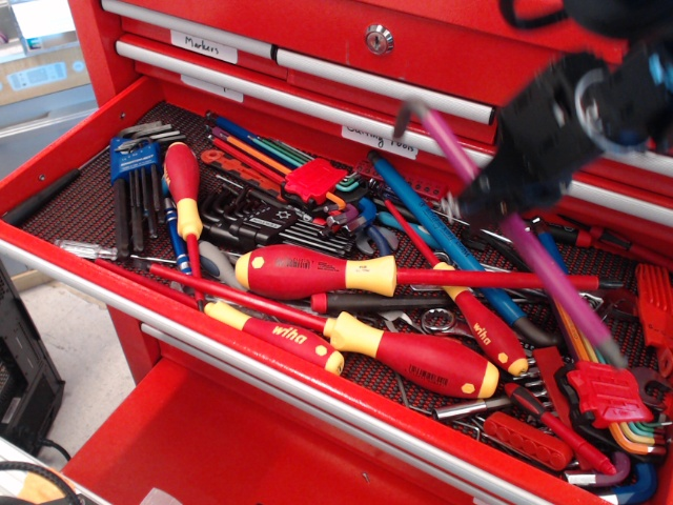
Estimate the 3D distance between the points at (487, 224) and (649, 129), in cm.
9.7
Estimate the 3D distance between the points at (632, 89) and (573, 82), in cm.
2.9
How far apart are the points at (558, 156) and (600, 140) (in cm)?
2.6
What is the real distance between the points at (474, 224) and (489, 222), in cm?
2.5
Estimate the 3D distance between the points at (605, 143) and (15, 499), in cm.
28.1
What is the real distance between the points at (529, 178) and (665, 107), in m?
0.075
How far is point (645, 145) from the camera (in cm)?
27.4
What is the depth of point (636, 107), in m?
0.251
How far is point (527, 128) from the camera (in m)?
0.302
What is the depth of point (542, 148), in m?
0.298
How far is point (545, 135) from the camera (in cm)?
29.4
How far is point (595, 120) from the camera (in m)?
0.269
